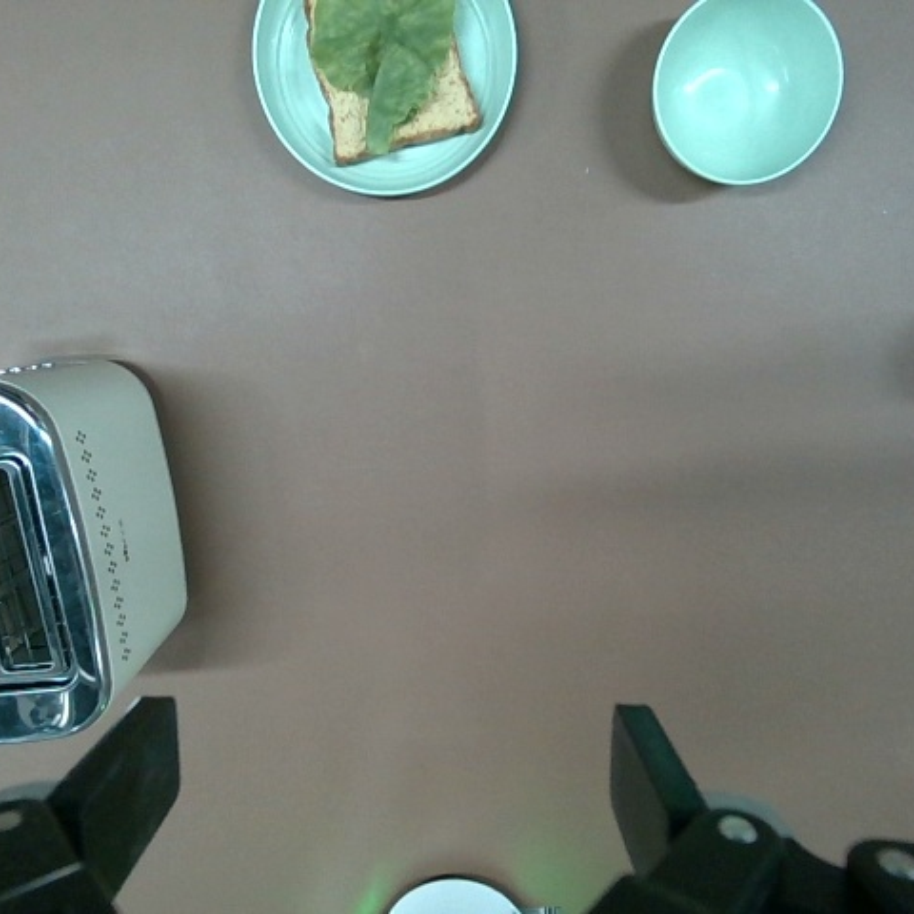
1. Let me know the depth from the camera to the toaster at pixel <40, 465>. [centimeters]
46.0
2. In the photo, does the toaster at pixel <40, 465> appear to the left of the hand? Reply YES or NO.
YES
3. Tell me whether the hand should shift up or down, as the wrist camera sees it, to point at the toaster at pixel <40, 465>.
up
